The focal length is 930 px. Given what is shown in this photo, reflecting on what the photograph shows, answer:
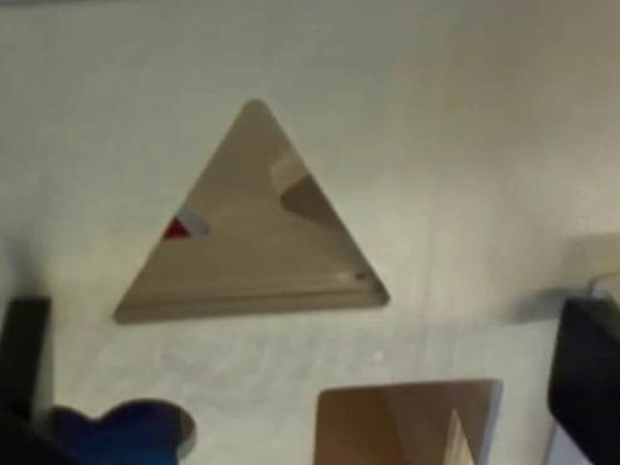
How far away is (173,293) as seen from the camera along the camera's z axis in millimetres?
167

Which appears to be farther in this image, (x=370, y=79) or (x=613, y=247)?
(x=613, y=247)

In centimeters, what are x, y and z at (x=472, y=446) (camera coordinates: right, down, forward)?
(3.2, 4.3, 19.8)

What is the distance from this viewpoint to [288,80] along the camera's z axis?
142mm

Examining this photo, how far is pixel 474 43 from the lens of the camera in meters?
0.145

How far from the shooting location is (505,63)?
0.149 meters

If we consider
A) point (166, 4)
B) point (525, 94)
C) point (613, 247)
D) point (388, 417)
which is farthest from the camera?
point (388, 417)

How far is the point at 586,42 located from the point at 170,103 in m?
0.063

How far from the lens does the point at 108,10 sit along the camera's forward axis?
0.128m

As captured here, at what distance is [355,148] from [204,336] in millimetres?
43

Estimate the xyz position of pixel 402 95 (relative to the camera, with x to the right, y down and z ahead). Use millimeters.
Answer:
(14, -21, 148)

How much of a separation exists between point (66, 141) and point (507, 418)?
0.104 m

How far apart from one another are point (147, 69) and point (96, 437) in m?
0.068

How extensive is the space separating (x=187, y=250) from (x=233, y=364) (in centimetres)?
2.3

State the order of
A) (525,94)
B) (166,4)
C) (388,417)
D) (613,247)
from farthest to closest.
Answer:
1. (388,417)
2. (613,247)
3. (525,94)
4. (166,4)

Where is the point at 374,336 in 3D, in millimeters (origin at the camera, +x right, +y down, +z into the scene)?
(11, 19, 173)

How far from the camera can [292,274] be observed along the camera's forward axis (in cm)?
17.1

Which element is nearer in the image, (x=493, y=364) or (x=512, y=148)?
(x=512, y=148)

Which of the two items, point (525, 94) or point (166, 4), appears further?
point (525, 94)

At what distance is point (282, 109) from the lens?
5.67 inches

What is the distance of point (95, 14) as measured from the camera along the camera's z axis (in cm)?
12.8

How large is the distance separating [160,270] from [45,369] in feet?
0.118

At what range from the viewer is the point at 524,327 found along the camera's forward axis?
17.9cm
